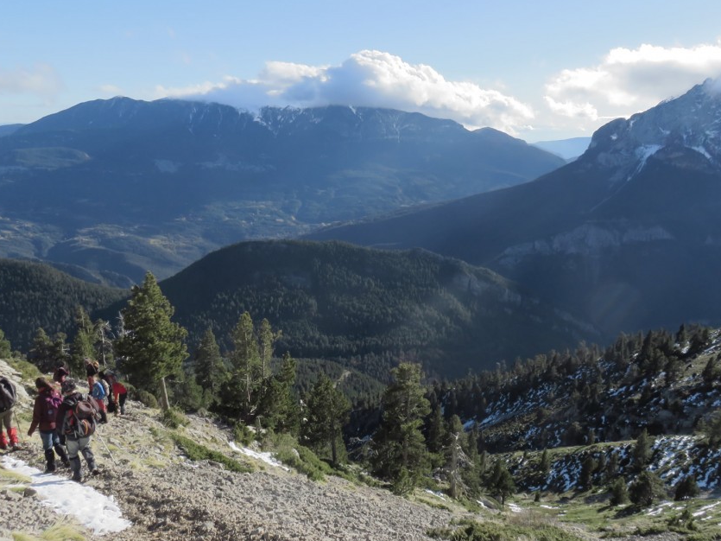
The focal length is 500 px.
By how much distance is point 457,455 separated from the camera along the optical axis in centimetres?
4766

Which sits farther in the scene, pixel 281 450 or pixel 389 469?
pixel 389 469

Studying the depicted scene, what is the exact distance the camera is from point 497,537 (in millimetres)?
16423

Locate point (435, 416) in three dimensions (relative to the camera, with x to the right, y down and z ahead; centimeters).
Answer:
(941, 1828, 6235)

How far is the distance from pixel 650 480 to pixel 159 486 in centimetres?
5211

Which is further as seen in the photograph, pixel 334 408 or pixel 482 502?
pixel 482 502

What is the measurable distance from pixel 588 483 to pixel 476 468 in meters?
17.0

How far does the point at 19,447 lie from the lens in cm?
1676

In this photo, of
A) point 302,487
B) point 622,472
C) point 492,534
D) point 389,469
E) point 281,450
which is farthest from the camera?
point 622,472

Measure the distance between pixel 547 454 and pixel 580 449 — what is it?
20.7 ft

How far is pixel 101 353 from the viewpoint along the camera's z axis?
215 ft

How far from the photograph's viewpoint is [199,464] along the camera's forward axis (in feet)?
67.4

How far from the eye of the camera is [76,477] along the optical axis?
14713 mm

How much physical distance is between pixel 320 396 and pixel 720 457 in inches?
1891

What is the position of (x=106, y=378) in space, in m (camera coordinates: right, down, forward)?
(-11.93, 5.14, 23.94)

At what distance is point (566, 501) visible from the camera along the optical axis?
2505 inches

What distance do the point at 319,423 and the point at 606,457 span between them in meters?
49.7

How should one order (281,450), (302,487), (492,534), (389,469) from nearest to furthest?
(492,534), (302,487), (281,450), (389,469)

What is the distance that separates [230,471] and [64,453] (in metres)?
7.15

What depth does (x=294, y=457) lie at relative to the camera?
2927 cm

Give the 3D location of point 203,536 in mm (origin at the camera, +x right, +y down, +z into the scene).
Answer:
(-3686, 6255, 11818)

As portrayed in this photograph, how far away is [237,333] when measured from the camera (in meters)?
44.7

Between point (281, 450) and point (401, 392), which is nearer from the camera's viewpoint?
point (281, 450)
